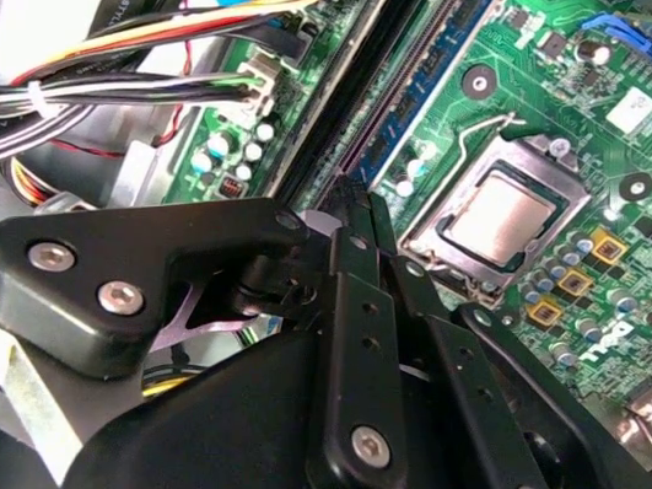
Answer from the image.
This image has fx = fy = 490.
What's the z-distance of point <567, 338> from the camera? I need it in millimetres.
~222 mm
Of the two, point <100, 157> and point <307, 392>, which is closest to the camera?
point <307, 392>
What is the true 3D distance from point <566, 291> to point <5, 97>? I need it in millimetres.
~212 mm
Measure how far point <567, 338> and point <307, 392> are from each other. I need it in millimetres.
~183 mm
Say the depth of point <522, 312>. I need it in millimetres.
~216 mm
How far away from the viewer does point <544, 141> sit? I need it in millimetres.
~176 mm
Is it point <566, 291> or point <5, 97> that's closer to the camera?
point <5, 97>
